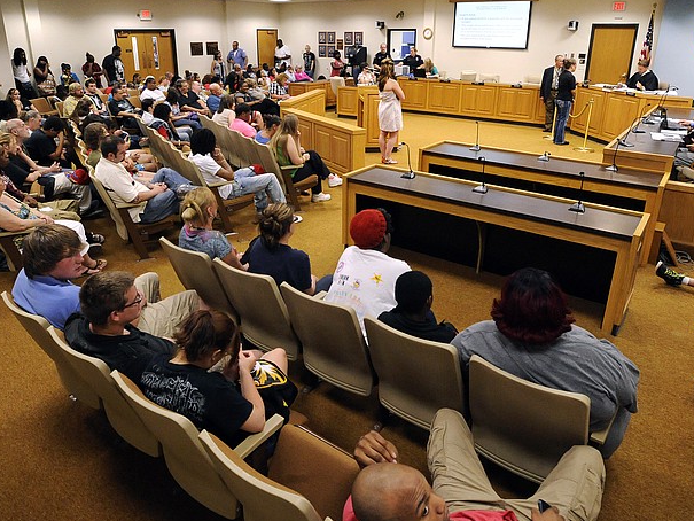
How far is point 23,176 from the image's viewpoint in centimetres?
498

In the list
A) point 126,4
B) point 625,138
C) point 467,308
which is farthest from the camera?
point 126,4

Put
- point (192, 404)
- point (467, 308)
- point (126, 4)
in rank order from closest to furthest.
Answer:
point (192, 404) → point (467, 308) → point (126, 4)

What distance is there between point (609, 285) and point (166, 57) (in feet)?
48.8

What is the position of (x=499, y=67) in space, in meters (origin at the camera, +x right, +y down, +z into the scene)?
(4.11, -5.24, 14.38)

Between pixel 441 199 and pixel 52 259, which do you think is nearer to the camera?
pixel 52 259

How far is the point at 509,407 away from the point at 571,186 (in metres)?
3.24

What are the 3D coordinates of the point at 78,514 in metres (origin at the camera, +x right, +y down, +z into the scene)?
(-1.10, 1.03, 2.14)

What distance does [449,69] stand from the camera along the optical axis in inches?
599

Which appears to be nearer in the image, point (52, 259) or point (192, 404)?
point (192, 404)

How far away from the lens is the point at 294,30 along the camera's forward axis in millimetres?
18413

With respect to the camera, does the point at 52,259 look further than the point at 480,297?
No

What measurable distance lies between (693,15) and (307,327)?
12.0 meters

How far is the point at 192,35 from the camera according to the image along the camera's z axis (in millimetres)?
15724

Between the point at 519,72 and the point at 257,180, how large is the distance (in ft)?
37.1

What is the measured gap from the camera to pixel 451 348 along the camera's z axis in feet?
6.64

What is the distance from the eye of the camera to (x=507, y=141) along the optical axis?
9900 mm

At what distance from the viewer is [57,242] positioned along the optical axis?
7.93ft

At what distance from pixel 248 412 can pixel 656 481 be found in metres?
1.86

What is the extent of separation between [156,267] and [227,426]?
9.63 ft

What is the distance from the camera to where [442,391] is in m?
2.19

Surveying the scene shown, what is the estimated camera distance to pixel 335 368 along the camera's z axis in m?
2.60

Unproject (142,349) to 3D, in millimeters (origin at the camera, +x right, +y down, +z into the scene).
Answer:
(-825, 357, 2109)
